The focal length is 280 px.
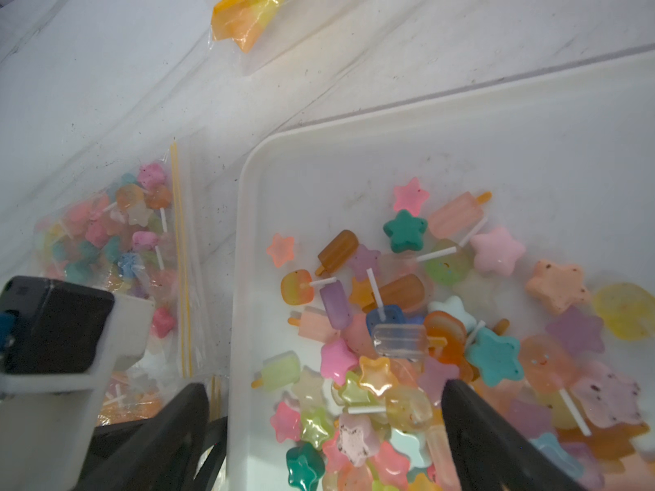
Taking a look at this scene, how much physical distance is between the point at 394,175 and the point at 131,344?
0.162 m

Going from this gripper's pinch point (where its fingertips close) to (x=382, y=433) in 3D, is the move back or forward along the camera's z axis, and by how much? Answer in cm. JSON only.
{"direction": "forward", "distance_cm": 5.3}

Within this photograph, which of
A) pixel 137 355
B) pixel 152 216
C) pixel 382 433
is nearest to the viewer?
pixel 137 355

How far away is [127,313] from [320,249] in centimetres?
10.9

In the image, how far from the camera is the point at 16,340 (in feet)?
0.303

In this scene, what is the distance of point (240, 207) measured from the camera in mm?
203

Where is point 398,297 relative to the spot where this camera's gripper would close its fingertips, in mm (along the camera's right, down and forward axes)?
(40, -22, 54)

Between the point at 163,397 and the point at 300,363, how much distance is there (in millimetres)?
124

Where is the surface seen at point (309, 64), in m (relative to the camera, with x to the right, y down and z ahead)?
(-0.014, -0.129, 0.206)

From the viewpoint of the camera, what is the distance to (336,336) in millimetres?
170

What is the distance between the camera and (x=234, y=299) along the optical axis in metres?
0.203

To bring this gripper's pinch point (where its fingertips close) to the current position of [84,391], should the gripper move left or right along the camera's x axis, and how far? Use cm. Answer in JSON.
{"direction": "left", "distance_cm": 9.2}

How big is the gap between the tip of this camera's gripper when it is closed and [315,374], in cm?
8.6

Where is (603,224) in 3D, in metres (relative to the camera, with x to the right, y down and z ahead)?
(0.133, -0.009, 0.136)

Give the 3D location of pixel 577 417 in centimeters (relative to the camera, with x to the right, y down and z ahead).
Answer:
(11.1, 7.1, 12.7)

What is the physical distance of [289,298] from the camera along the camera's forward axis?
0.184m

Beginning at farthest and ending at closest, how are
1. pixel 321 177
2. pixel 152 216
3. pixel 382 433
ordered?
1. pixel 152 216
2. pixel 321 177
3. pixel 382 433

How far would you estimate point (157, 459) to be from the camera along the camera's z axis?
0.070 meters

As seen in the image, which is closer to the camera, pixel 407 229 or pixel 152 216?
pixel 407 229

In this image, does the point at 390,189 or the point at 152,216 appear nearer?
the point at 390,189

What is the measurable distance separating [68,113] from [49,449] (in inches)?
14.57

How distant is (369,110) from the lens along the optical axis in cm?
18.6

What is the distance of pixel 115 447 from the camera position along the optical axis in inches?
5.75

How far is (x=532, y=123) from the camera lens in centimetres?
15.0

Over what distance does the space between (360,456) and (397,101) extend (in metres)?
0.196

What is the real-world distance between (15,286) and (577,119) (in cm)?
26.3

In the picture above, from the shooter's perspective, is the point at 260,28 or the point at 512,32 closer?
the point at 512,32
